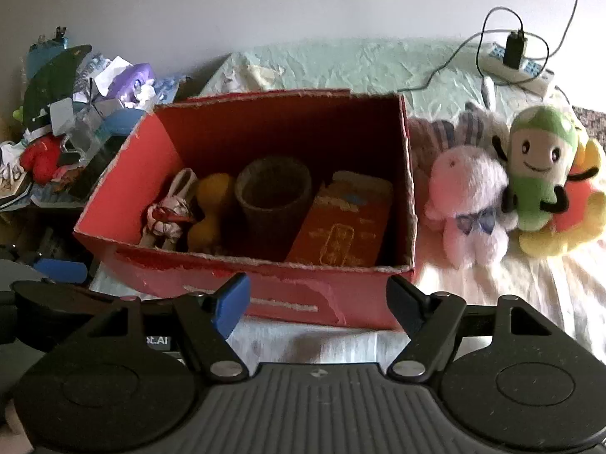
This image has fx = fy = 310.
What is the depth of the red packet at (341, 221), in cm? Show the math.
Real size ≈ 7.9 cm
Edge pixels: (308, 212), (384, 233)
Apparent size = sqrt((384 - 308)^2 + (233 - 212)^2) = 79 px
Distance from the camera = focal length * real size / apparent size = 310 * 7.9 / 79 = 31.0 cm
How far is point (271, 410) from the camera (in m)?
0.045
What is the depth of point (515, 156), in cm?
26.8
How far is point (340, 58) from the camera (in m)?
0.620
